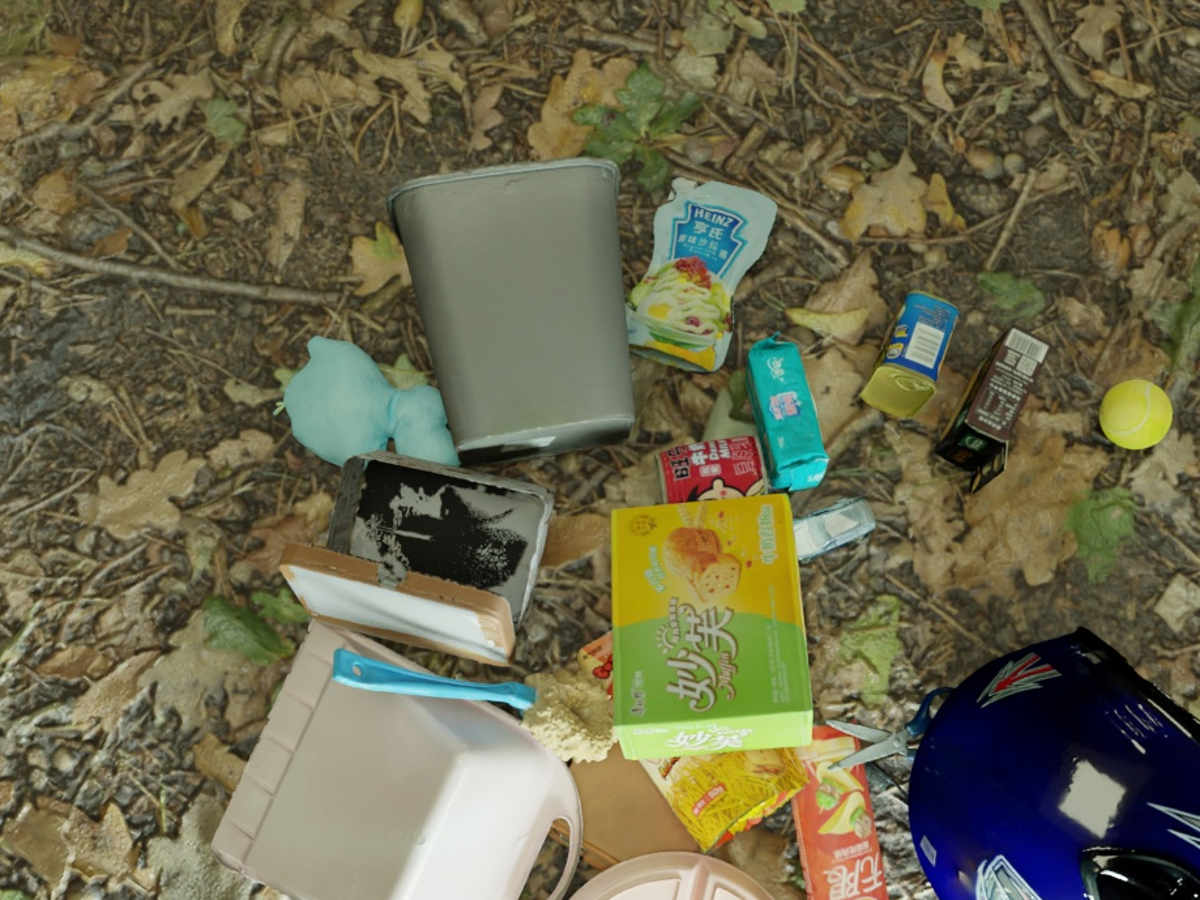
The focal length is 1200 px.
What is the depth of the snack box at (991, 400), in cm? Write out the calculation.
Endpoints: (1046, 344), (969, 492)
Real size ≈ 15.2 cm
Apparent size = √((1046 − 969)² + (492 − 344)²) = 167 px
Distance from the camera = focal length × real size ÷ apparent size = 1200 × 15.2 ÷ 167 = 109.2 cm
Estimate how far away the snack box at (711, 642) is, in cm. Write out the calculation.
Endpoints: (711, 500), (711, 753)
Real size ≈ 21.2 cm
Apparent size = 753 − 500 = 253 px
Distance from the camera = focal length × real size ÷ apparent size = 1200 × 21.2 ÷ 253 = 100.6 cm
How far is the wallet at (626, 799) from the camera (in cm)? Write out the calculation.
Endpoints: (615, 743), (637, 856)
Real size ≈ 9.8 cm
Apparent size = √((637 − 615)² + (856 − 743)²) = 115 px
Distance from the camera = focal length × real size ÷ apparent size = 1200 × 9.8 ÷ 115 = 102.3 cm
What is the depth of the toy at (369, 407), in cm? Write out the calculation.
Endpoints: (292, 375), (459, 465)
Real size ≈ 17.1 cm
Apparent size = √((459 − 292)² + (465 − 375)²) = 190 px
Distance from the camera = focal length × real size ÷ apparent size = 1200 × 17.1 ÷ 190 = 108.0 cm
